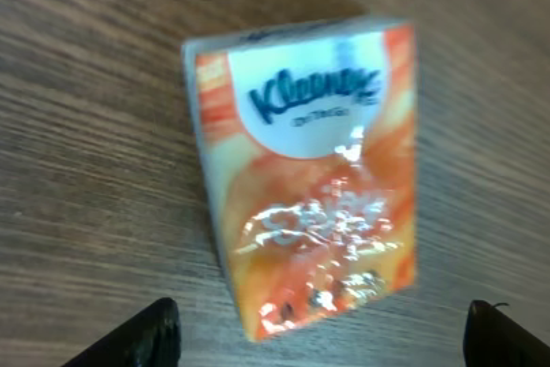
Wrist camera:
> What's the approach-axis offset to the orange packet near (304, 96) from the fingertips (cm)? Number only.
2.1
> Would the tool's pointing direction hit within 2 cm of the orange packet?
nope
